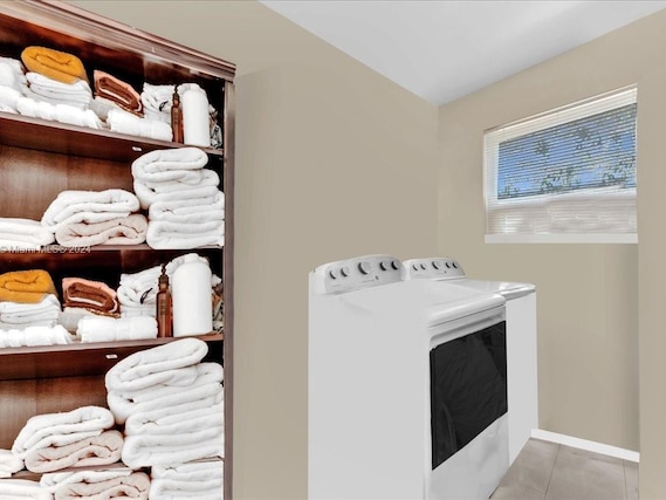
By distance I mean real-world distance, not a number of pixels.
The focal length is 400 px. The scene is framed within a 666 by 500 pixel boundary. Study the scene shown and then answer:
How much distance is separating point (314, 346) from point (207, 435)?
19.4 inches

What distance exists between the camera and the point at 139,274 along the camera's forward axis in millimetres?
1335

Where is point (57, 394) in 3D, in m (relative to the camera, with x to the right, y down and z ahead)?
(-0.90, 0.47, 1.28)

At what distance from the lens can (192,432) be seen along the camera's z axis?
135 cm

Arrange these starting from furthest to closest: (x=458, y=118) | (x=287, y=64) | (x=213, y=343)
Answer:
(x=458, y=118), (x=287, y=64), (x=213, y=343)

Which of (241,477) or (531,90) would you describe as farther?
(531,90)

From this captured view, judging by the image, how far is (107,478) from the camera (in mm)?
1208

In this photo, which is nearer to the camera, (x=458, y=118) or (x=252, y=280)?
(x=252, y=280)

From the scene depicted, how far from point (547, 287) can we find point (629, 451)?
2.33 feet

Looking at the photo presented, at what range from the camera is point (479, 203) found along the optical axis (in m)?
2.17

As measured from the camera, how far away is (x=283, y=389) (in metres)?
1.73

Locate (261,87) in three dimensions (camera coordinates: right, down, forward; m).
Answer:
(-0.30, -0.68, 1.68)

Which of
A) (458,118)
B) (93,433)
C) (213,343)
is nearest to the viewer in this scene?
(93,433)

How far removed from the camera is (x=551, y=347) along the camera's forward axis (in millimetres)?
1924

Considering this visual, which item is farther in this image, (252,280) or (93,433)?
(252,280)

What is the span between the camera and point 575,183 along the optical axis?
181 cm

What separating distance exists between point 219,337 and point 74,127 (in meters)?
0.80

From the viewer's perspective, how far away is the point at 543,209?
192 cm

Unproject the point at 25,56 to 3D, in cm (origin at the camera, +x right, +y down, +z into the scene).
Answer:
(-90, -57, 115)

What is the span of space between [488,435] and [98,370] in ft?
4.64

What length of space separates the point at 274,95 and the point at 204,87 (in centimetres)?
33

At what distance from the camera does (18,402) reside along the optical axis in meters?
1.21

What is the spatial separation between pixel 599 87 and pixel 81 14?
194cm
